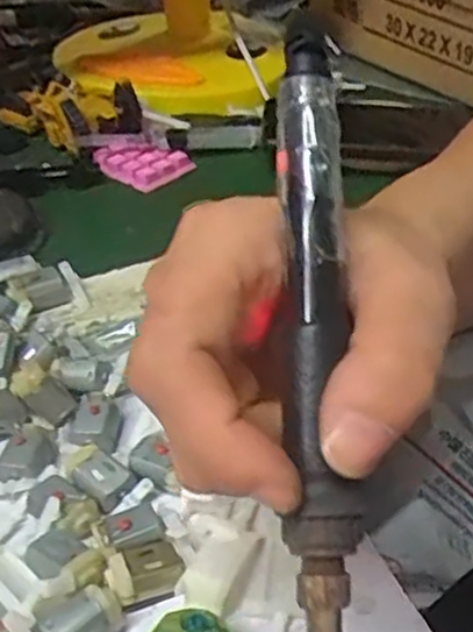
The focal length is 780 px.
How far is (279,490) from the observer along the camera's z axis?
0.550 feet

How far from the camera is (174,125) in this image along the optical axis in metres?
0.588

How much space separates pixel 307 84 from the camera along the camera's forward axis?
198mm

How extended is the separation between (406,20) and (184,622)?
0.543m

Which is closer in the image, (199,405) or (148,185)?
(199,405)

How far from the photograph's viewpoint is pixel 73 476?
12.89 inches

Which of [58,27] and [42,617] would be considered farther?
[58,27]

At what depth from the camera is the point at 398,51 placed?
711 mm

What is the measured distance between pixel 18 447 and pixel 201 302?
0.647ft

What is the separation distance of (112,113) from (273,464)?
0.476 metres

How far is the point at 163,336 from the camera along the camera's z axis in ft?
0.572

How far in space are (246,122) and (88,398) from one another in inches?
12.25

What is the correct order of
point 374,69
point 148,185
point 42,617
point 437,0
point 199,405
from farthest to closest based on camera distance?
point 374,69
point 437,0
point 148,185
point 42,617
point 199,405

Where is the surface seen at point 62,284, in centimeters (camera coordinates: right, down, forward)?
(-8.9, -1.4, 42.2)

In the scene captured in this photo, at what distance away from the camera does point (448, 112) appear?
658 mm

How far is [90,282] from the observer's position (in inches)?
17.31

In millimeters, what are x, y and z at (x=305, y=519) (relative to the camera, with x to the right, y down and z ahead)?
(15, 46, 173)

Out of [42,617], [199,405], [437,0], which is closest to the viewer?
[199,405]

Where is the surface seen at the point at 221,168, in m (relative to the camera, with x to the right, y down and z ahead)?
(-0.009, -0.103, 0.587)

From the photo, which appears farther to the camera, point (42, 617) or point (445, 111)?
point (445, 111)

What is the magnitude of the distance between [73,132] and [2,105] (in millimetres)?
100

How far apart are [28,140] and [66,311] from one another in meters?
0.238

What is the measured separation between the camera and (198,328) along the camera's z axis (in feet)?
0.572
